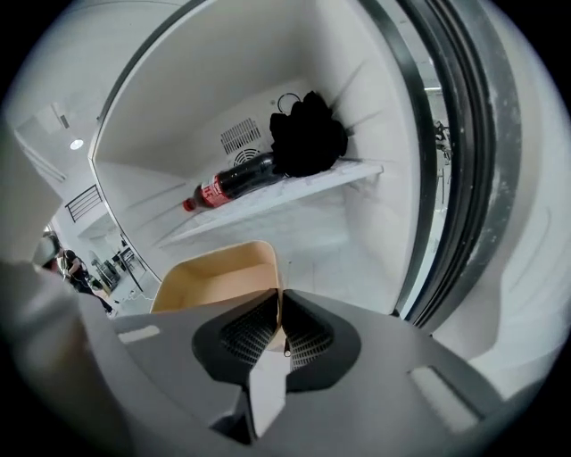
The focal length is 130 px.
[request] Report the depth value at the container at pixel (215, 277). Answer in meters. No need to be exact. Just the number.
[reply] 0.16
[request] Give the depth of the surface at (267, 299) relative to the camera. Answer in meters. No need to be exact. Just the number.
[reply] 0.09
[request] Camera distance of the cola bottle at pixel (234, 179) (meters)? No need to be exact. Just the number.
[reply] 0.23
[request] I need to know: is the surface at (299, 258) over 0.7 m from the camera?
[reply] No
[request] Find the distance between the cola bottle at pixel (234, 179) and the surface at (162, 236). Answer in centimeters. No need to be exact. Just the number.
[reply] 18
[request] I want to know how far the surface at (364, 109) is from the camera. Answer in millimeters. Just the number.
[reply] 88
